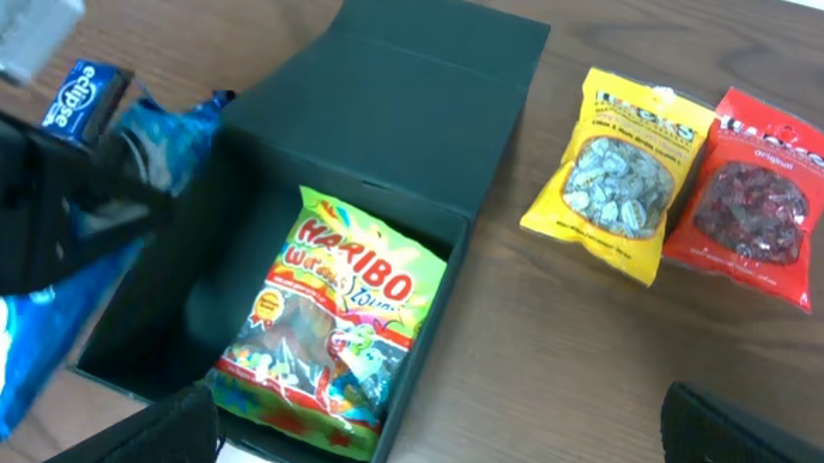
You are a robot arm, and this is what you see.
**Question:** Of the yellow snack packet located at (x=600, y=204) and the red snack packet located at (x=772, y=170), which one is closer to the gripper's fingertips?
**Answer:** The yellow snack packet.

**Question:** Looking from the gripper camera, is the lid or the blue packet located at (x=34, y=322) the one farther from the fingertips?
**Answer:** The lid.

